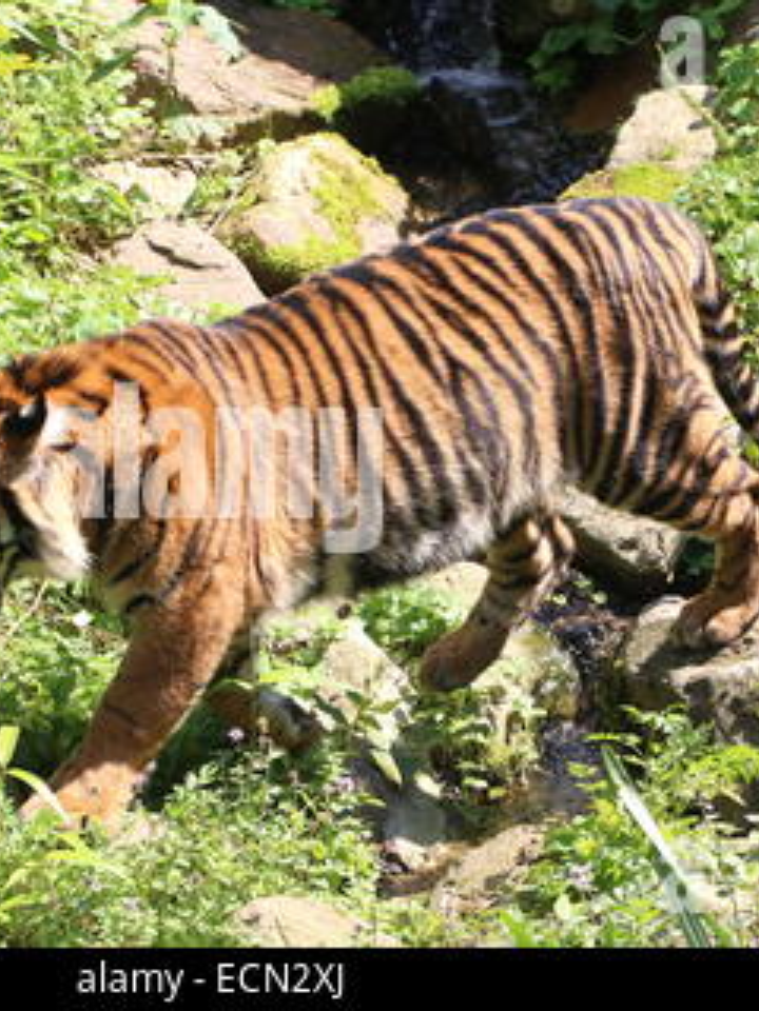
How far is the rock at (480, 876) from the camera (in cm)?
516.0
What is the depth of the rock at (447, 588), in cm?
648.8
